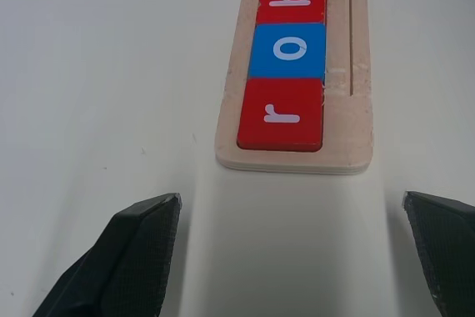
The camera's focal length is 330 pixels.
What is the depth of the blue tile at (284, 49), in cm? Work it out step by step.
Physical size ≈ 3.1 cm
Edges: (252, 49), (325, 51)
Apparent size = sqrt((325 - 252)^2 + (51 - 49)^2) = 73 px
Depth = focal length * physical size / apparent size = 330 * 3.1 / 73 = 14.0 cm
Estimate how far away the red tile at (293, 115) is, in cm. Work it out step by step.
Physical size ≈ 3.1 cm
Edges: (241, 115), (322, 115)
Apparent size = 322 - 241 = 81 px
Depth = focal length * physical size / apparent size = 330 * 3.1 / 81 = 12.6 cm
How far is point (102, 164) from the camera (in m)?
0.138
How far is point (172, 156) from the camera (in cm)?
13.5
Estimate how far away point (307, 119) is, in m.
0.124
